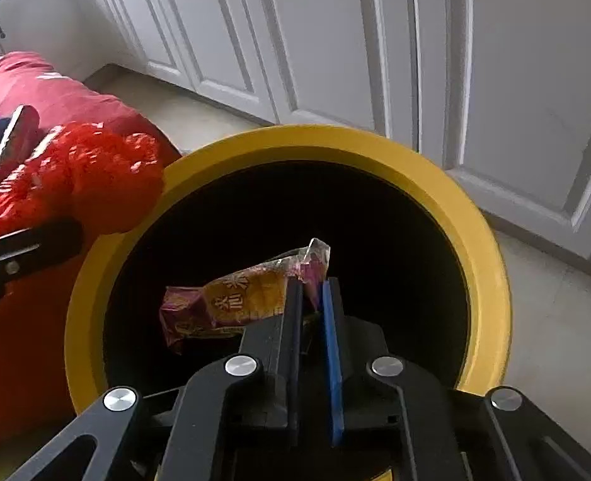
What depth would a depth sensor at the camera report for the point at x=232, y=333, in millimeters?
146
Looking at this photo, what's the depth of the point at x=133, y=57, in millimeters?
1336
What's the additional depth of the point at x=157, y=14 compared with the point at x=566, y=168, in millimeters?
493
